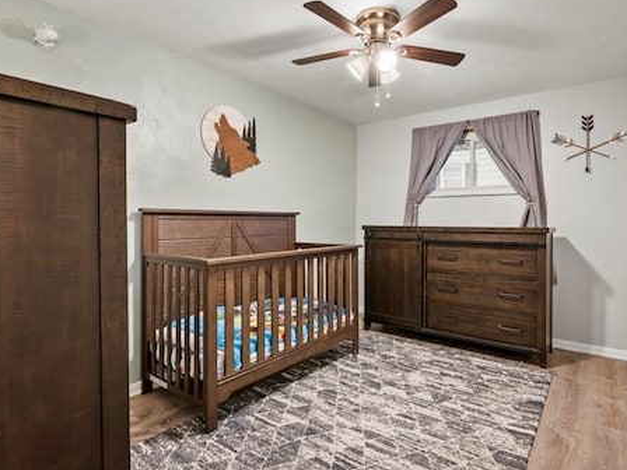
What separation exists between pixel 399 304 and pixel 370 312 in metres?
0.34

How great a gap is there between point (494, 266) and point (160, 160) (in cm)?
258

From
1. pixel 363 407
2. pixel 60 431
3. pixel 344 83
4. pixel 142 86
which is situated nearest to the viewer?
pixel 60 431

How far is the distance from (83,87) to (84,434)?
221 centimetres

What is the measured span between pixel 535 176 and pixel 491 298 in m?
1.18

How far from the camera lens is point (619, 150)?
2.87 m

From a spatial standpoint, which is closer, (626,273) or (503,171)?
(626,273)

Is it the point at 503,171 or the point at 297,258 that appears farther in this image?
the point at 503,171

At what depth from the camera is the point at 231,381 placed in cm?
216

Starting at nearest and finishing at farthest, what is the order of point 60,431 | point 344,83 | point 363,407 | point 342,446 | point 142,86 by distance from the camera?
point 60,431 → point 342,446 → point 363,407 → point 142,86 → point 344,83

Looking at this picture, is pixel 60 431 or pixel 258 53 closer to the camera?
pixel 60 431

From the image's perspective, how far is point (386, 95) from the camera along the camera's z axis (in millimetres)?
3467

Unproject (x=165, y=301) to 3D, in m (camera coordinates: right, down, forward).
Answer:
(-0.88, 0.40, 2.45)

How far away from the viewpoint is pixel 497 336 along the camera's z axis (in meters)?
2.92

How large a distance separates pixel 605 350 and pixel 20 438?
3734 millimetres

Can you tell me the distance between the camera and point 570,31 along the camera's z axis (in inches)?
86.7

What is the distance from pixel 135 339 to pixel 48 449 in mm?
2107

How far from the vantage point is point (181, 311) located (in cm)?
231

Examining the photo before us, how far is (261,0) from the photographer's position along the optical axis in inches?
80.7

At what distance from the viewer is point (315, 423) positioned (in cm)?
207

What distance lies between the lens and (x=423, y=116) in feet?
13.1

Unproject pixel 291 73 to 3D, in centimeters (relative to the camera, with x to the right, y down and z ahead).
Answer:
(-16, -127, 305)

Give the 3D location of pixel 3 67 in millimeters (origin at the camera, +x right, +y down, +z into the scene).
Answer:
(-1533, -836, 2076)
